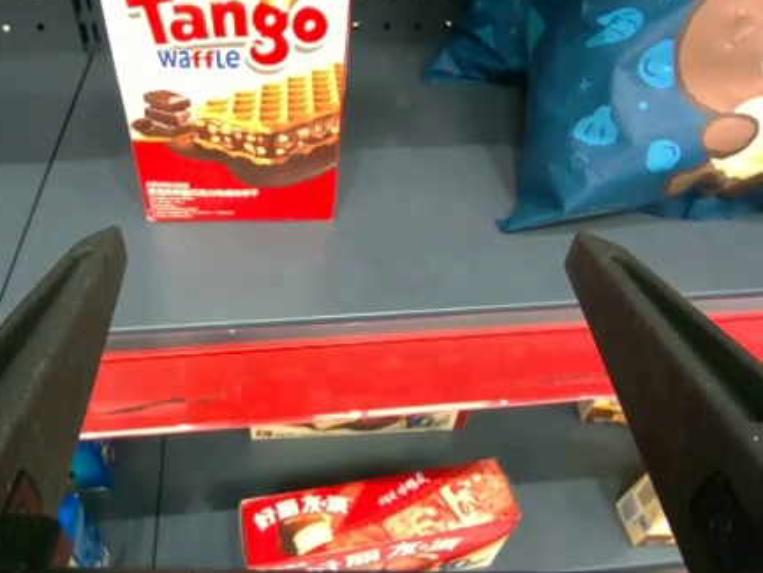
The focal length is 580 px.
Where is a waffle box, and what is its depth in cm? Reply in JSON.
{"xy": [233, 80], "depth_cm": 24.7}
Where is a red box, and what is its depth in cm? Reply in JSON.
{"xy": [376, 513], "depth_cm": 50.6}
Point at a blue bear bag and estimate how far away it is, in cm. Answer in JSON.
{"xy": [681, 80], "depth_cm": 26.2}
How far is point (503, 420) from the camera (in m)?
0.70
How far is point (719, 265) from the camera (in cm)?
28.6
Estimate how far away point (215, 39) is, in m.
0.23
